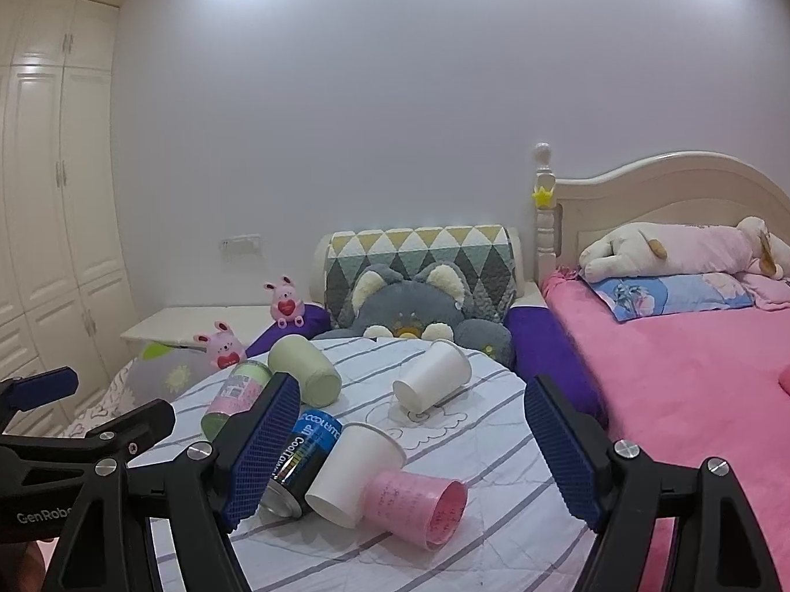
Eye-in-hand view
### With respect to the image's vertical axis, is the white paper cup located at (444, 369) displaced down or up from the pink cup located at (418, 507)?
up

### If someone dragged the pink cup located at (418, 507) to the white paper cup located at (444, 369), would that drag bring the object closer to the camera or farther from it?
farther

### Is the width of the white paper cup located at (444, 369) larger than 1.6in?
yes

